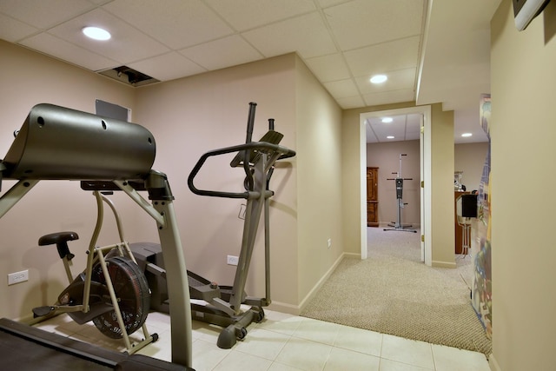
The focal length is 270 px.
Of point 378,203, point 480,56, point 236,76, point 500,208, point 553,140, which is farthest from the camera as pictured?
point 378,203

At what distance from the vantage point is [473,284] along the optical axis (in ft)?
8.38

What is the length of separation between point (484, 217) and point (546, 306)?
1.33 meters

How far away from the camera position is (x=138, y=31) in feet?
7.04

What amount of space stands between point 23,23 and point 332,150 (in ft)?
10.7

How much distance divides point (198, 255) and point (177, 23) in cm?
220

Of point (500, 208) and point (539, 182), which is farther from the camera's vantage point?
point (500, 208)

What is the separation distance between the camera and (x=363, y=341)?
203 centimetres

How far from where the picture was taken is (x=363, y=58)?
262 centimetres

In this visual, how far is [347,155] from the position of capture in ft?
14.3

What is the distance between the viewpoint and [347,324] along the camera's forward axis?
2293mm

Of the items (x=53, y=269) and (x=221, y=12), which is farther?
(x=53, y=269)

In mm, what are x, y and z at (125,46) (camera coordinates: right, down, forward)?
(-1351, -1232, 2359)

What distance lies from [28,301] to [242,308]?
190cm

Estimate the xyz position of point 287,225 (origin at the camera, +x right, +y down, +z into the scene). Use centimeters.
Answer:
(9, 37, 250)

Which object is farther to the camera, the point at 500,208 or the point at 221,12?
the point at 221,12

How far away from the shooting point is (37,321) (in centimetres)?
230

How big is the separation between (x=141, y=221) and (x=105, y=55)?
1.86 m

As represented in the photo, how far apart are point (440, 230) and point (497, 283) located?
2336mm

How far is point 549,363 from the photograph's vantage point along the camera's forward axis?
1.05 meters

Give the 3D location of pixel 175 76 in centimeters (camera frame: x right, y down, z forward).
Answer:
(-116, -124, 303)

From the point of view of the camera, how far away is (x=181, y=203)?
3.02 m

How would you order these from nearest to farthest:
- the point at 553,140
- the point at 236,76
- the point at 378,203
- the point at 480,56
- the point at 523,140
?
the point at 553,140
the point at 523,140
the point at 480,56
the point at 236,76
the point at 378,203
